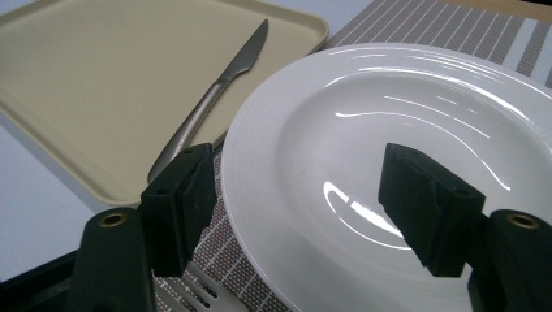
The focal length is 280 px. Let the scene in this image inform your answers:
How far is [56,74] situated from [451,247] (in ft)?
1.17

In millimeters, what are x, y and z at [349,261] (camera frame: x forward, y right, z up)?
(138, 36, -52)

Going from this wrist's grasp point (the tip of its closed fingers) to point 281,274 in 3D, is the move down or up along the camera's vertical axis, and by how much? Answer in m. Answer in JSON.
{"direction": "down", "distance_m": 0.045}

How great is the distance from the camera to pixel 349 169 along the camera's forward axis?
0.19m

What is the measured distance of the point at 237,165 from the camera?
0.529 ft

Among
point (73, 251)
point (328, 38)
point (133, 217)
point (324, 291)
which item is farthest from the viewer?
point (328, 38)

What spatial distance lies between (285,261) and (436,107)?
0.16m

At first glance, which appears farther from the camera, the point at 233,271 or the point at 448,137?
the point at 448,137

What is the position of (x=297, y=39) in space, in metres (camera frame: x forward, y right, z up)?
(0.293, 0.023, 0.121)

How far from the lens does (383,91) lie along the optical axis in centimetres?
21.2

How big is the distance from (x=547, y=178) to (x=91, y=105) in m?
0.33

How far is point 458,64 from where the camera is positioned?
20.3 centimetres

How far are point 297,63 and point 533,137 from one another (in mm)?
156

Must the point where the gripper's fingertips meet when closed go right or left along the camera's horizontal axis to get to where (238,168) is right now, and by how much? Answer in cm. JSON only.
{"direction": "left", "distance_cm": 3.0}

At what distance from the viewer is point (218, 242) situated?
0.17 meters

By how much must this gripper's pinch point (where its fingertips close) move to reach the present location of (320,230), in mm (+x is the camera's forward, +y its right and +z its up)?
(42, 16, -34)

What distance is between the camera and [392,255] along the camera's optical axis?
150 millimetres

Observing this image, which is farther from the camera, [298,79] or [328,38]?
[328,38]

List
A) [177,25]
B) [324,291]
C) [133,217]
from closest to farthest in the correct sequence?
1. [133,217]
2. [324,291]
3. [177,25]

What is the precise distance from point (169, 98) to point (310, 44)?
0.15m

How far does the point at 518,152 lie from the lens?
172 millimetres

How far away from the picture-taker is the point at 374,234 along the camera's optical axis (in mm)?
159

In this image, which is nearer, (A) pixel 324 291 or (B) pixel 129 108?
(A) pixel 324 291

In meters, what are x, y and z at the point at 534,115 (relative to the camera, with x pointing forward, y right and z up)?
(0.173, 0.159, 0.025)

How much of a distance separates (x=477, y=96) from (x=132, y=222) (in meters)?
0.22

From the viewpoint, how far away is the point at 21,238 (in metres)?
0.18

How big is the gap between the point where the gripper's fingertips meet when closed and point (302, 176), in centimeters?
7.0
